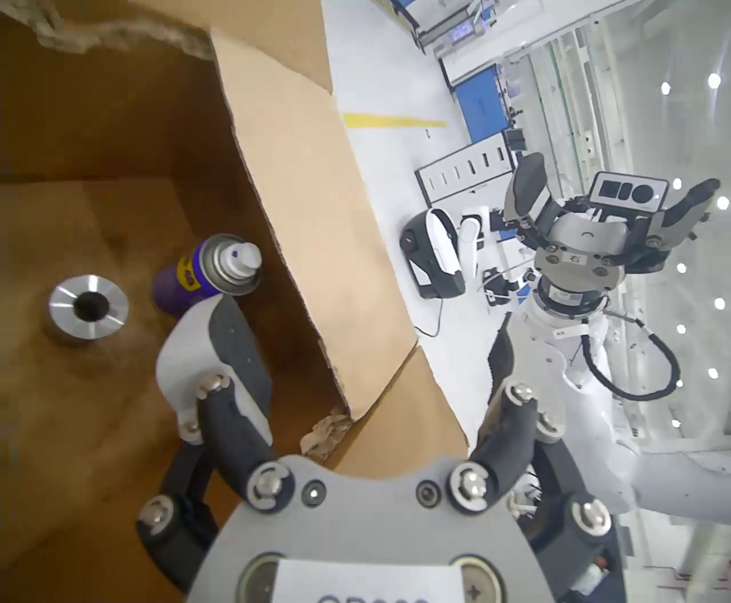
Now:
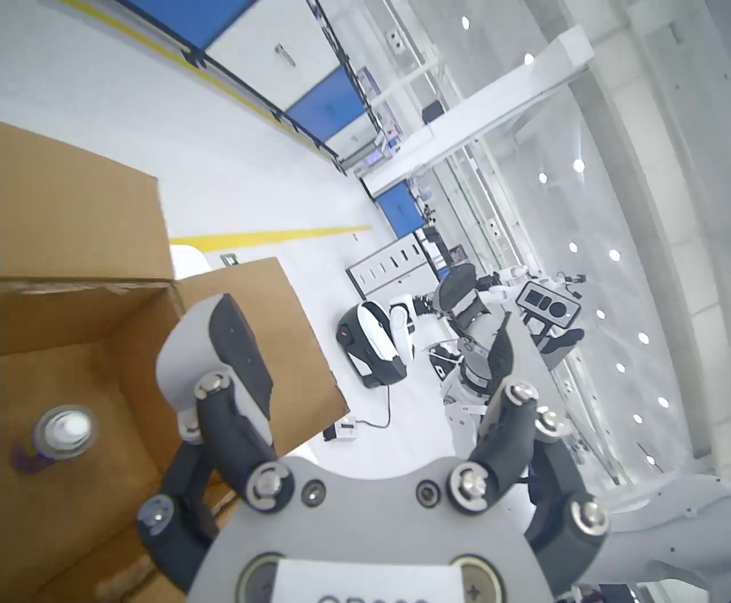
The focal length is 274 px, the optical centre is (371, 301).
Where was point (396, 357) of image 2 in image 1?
[458, 272]
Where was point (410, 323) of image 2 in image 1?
[480, 238]
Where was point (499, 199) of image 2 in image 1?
[606, 106]
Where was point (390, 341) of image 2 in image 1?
[456, 254]
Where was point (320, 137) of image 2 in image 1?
[401, 1]
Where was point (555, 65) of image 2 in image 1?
out of view
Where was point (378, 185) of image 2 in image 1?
[460, 71]
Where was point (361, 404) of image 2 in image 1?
[415, 311]
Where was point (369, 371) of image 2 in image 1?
[428, 281]
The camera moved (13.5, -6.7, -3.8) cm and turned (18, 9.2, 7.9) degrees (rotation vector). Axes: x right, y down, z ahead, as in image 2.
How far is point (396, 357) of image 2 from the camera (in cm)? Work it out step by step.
In image 1: (458, 272)
Lens distortion: small
With the camera's turn undone = (458, 272) rotated by (-18, -9.2, -7.9) degrees = (413, 350)
Shift in x = 413 − 396 = 17 px
Pixels from centre = 413 − 371 = 42 px
Depth = (focal length × move right − pixels from centre × move ahead) / shift = (274 × 13.5 − 42 × (-3.8)) / 17 = (3699 − (-159.6)) / 17 = 3858.6 / 17 = 227.0 cm
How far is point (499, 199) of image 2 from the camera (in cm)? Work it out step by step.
In image 1: (606, 106)
Lens distortion: too large to triangulate
Depth ≈ 778.0 cm
